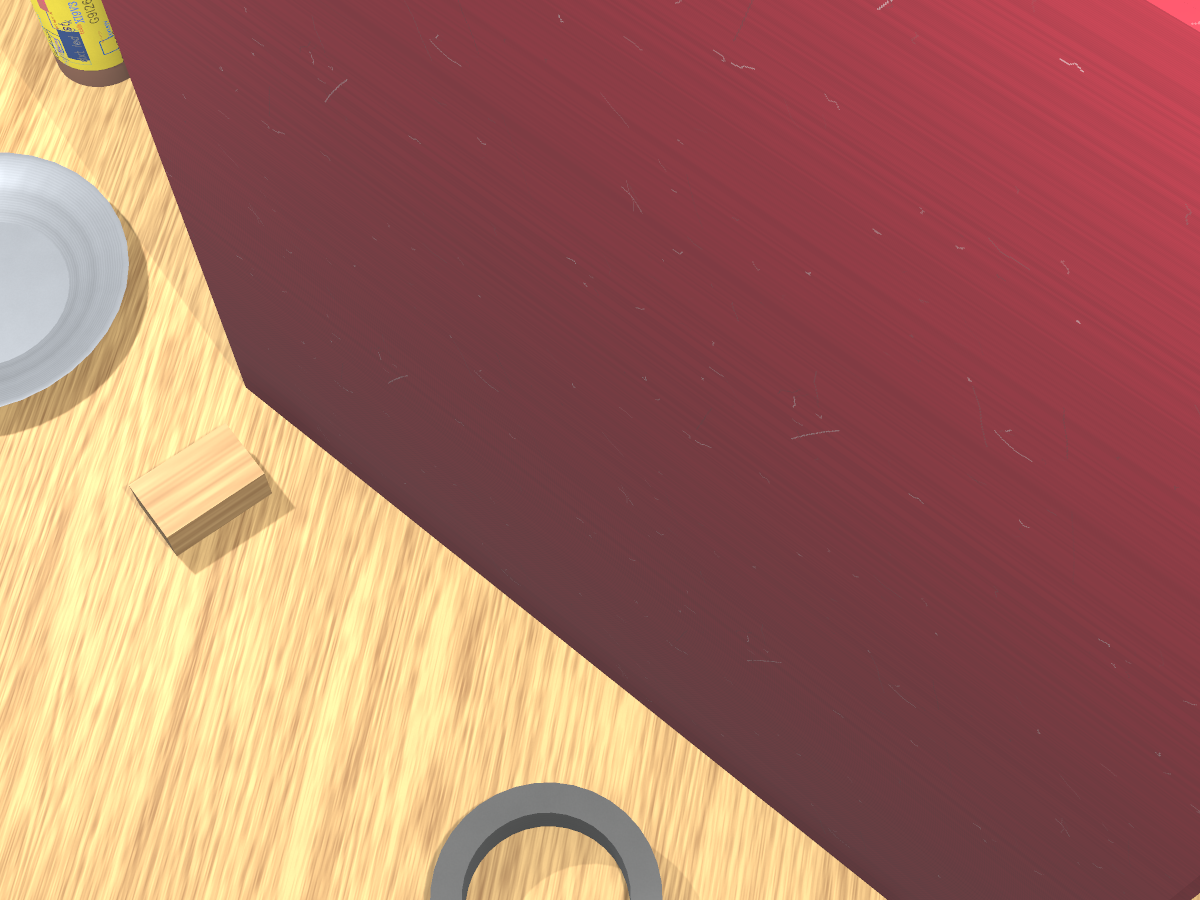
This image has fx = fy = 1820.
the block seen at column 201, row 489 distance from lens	35.7 in
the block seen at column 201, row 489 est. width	2.3 in
